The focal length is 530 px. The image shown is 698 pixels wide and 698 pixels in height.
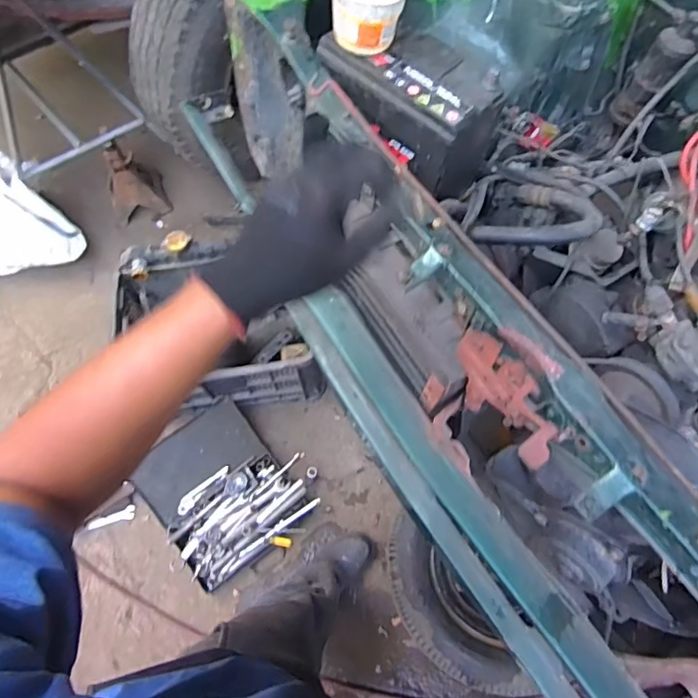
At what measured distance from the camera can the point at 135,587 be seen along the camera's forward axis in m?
1.441

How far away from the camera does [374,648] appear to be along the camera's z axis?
1.354 metres

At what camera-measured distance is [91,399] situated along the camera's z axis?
1.173 feet

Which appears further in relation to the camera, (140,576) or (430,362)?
(140,576)

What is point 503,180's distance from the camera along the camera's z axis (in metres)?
0.845

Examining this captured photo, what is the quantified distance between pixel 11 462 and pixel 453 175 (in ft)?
2.108

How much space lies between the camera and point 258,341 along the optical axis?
1.579 meters

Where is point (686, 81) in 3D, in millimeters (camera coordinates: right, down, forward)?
(609, -482, 965)

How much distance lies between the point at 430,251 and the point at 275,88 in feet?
1.501

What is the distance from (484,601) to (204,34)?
1.464m

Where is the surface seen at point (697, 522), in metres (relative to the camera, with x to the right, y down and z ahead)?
(0.311, 0.154, 0.476)

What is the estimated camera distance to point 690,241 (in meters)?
0.684

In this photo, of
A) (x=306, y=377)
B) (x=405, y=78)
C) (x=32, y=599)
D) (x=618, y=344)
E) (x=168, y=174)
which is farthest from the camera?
(x=168, y=174)

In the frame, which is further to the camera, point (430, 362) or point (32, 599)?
point (430, 362)

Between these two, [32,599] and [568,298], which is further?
[568,298]

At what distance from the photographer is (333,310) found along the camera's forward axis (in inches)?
27.90

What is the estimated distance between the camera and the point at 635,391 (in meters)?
0.694

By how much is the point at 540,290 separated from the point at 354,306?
0.324 metres

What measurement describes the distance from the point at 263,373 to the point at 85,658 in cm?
85.7

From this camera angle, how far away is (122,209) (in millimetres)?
1923

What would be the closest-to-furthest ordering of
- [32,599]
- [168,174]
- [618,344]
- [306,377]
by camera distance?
[32,599] < [618,344] < [306,377] < [168,174]

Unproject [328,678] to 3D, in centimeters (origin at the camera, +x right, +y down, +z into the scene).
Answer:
(-5.2, 81.8, 132.4)

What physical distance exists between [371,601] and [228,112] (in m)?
1.192
